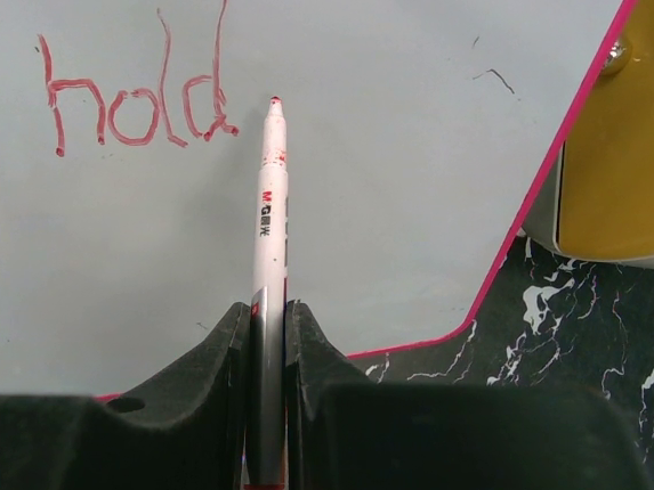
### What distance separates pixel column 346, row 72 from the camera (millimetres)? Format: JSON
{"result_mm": 185}

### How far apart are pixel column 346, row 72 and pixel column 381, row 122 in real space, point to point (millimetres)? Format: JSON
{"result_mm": 29}

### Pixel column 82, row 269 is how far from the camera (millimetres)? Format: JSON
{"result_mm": 227}

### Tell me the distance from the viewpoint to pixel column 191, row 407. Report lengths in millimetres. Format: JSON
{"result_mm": 71}

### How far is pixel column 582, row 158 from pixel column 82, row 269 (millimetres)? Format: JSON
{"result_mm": 284}

